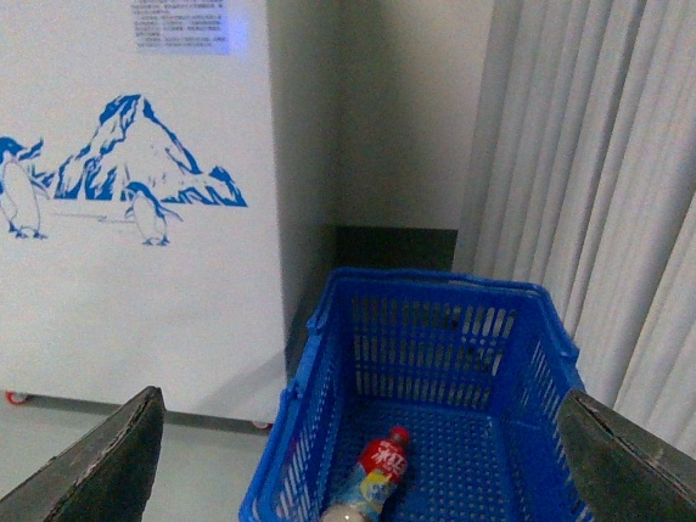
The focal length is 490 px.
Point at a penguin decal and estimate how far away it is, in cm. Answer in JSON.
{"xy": [149, 212], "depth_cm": 57.0}
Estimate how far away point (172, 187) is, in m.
0.552
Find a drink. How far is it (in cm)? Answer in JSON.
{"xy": [354, 511], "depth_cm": 59.8}
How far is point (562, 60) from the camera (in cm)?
64.3
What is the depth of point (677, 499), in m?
0.071
